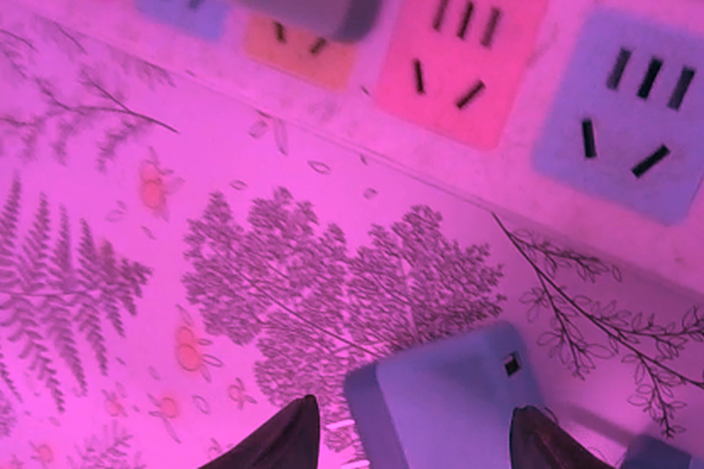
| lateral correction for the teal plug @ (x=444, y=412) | Right by 0.7 centimeters |
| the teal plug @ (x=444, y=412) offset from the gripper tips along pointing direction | 1.1 centimeters |
